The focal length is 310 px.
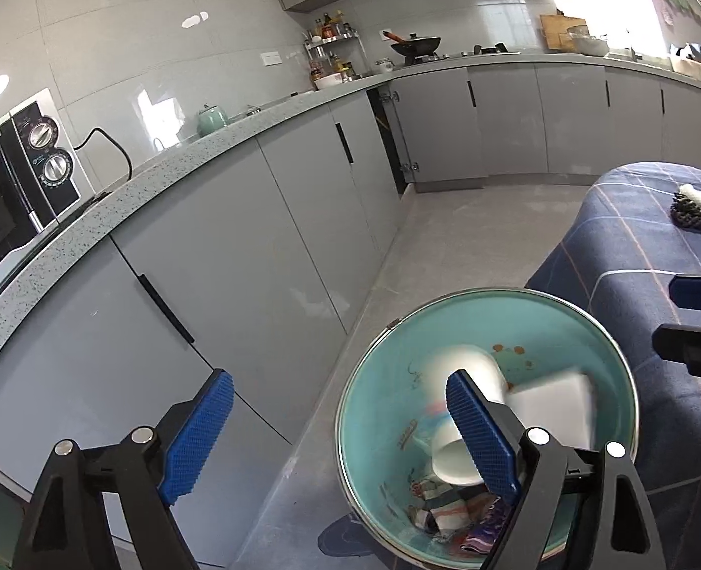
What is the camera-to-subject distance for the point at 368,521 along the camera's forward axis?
138mm

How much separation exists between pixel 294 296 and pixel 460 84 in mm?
1424

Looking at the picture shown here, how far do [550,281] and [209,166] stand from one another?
1.863 ft

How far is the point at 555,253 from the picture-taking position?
1.011ft

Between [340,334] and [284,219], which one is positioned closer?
[284,219]

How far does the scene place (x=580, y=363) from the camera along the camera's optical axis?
7.82 inches

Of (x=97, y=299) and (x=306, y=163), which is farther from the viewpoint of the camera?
(x=306, y=163)

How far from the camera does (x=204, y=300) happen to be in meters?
0.504

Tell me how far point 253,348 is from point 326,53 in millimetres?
2114

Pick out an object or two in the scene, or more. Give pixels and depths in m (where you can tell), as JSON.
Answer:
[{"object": "white box", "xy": [553, 408]}, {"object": "white wad", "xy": [698, 194]}, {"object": "teal trash bin", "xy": [581, 317], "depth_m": 0.190}, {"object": "blurred white paper cup", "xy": [467, 369]}]

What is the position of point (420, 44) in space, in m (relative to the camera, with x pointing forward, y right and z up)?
(1.353, 0.417, 1.387)

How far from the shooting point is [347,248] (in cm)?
99.3

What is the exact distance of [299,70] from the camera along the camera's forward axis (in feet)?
5.325

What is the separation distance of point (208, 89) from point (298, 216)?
911 millimetres

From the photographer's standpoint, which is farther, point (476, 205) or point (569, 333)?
point (476, 205)

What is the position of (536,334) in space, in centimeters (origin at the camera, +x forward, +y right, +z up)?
(24.3, 17.0, -4.3)

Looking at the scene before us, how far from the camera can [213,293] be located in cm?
51.9

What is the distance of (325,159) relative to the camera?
2.833 ft
